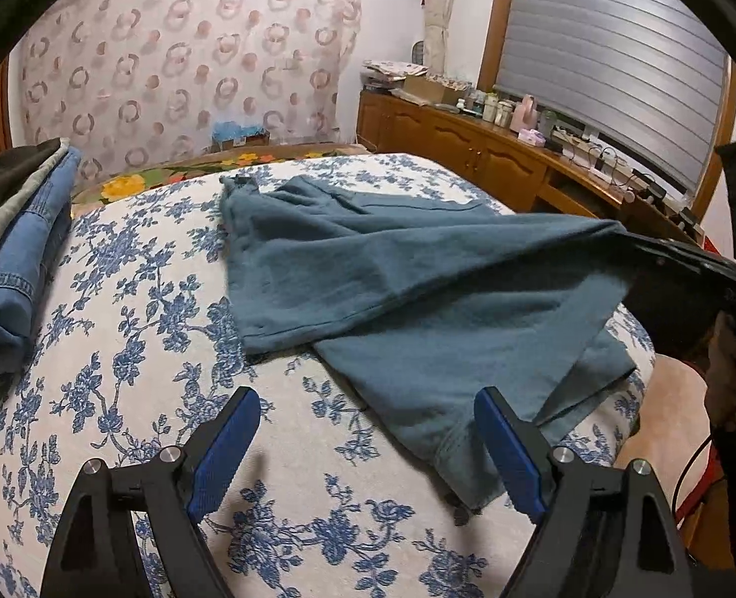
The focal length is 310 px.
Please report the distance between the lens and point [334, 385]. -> 0.159 metres
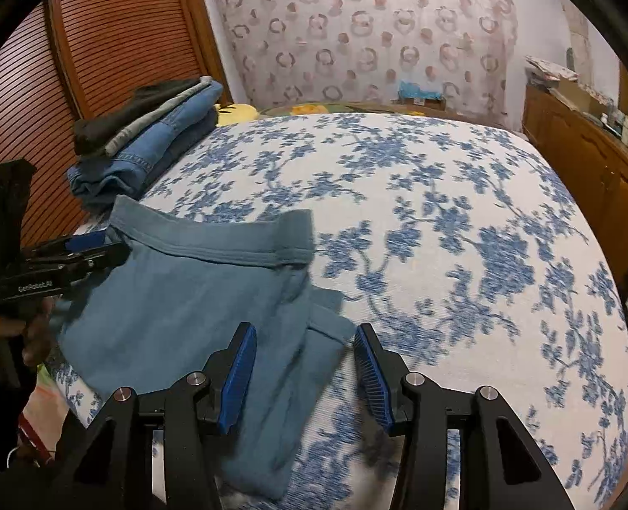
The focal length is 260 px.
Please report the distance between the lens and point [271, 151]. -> 0.313 metres
